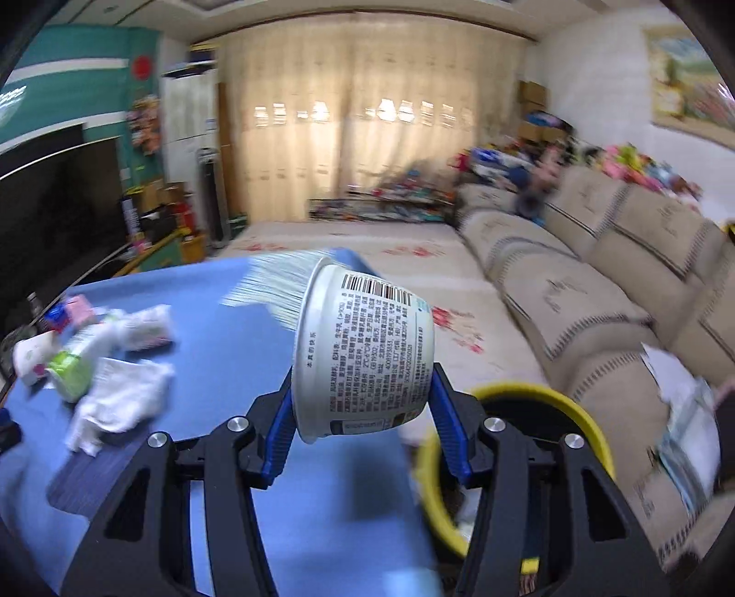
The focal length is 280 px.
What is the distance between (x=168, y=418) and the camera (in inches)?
8.01

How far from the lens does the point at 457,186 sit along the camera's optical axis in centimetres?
221.4

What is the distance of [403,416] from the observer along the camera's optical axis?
107 millimetres

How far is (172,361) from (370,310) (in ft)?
0.924

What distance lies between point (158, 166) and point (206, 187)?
2.025 ft

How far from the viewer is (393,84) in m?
2.065

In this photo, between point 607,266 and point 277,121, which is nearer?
point 607,266

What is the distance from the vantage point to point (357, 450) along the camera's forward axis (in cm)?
20.1

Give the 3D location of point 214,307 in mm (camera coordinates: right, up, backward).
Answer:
(-209, -10, -355)

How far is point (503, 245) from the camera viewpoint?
135.3cm

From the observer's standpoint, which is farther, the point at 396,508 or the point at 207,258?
the point at 207,258

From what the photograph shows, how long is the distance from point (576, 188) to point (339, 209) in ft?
6.485

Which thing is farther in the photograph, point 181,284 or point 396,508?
point 181,284

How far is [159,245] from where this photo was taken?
1609mm

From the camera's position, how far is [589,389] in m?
0.588

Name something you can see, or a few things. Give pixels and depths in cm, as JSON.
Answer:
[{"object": "yellow-rimmed bin", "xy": [584, 413], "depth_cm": 25.1}, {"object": "yogurt cup", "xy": [363, 354], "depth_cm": 10.0}]

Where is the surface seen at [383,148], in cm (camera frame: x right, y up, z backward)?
(17.9, 146.7, -244.4)

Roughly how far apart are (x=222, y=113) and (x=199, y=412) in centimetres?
288.7
